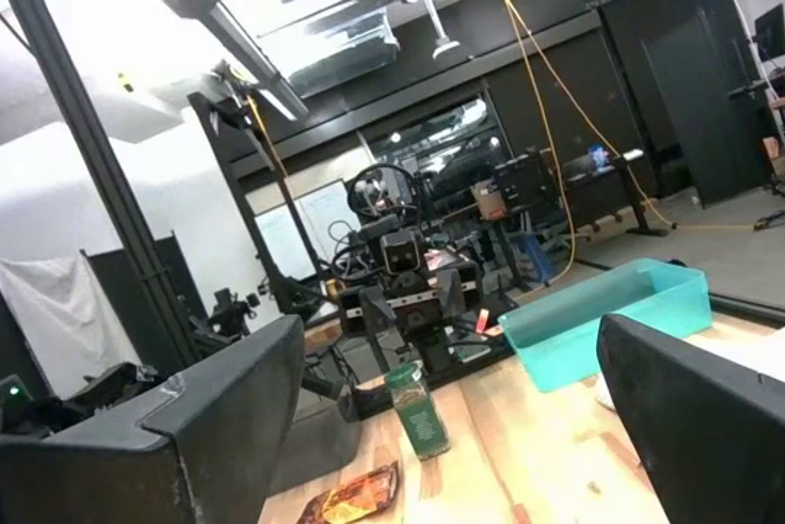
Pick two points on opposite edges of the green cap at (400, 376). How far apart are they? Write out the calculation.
True size ≈ 4.5 cm
Edges: (385, 384), (419, 368)
Size in pixels = sqrt((419 - 385)^2 + (384 - 368)^2) = 38 px
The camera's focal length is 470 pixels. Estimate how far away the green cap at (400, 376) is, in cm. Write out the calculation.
Depth = focal length * true size / size in pixels = 470 * 4.5 / 38 = 55.7 cm
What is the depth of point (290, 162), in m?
4.756
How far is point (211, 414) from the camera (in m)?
0.066
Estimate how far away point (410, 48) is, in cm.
464.2
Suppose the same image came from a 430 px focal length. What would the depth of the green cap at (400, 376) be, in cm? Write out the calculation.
Depth = focal length * true size / size in pixels = 430 * 4.5 / 38 = 50.9 cm
